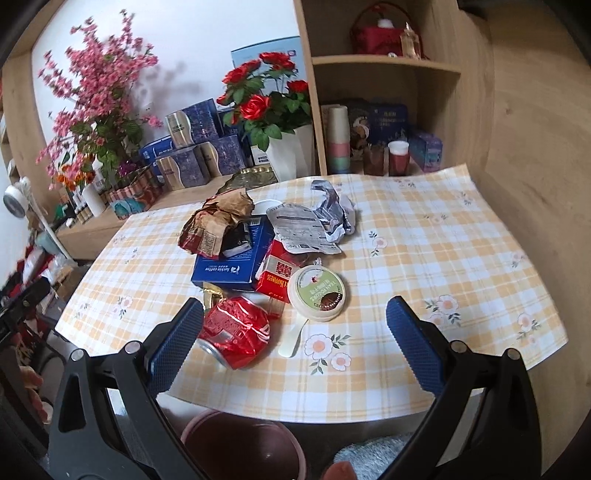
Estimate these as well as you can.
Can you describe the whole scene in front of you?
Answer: A table with a yellow and white checked, flowered cover holds a heap of litter such as a crushed red can, a blue box, crumpled wrappers and a round lid. Behind it are wooden shelves with blue boxes, cups, and pink and red flowers. My gripper's two dark fingers with blue pads reach in from below, and a bin stands under the table edge.
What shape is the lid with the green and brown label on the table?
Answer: Round, like a disc.
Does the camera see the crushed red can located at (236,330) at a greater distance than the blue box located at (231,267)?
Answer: Nope
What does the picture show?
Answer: It shows a pile of rubbish, including a crushed can, boxes and crumpled paper, on a table with a checked floral cloth, with my two gripper fingers in front of it.
